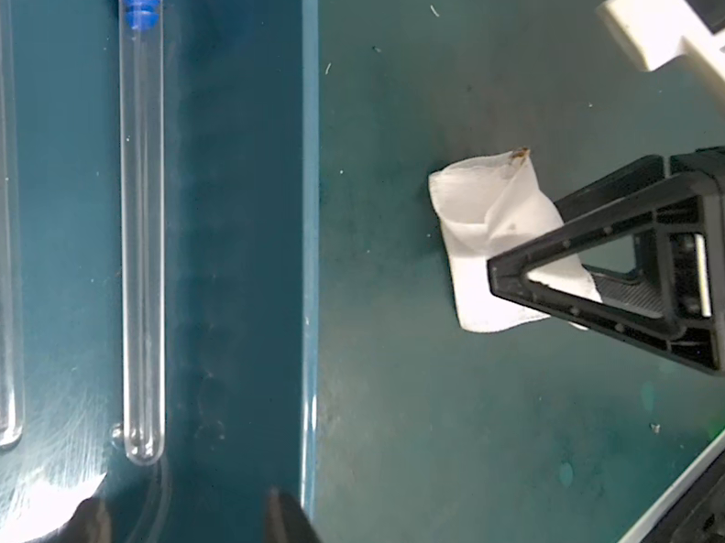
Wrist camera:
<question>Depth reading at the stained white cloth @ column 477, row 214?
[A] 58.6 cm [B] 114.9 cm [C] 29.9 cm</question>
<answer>[C] 29.9 cm</answer>
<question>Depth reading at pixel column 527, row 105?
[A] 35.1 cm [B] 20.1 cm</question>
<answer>[A] 35.1 cm</answer>
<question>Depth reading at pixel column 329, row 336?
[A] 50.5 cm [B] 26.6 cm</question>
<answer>[B] 26.6 cm</answer>
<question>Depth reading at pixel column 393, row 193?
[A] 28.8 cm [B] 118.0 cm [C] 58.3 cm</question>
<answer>[A] 28.8 cm</answer>
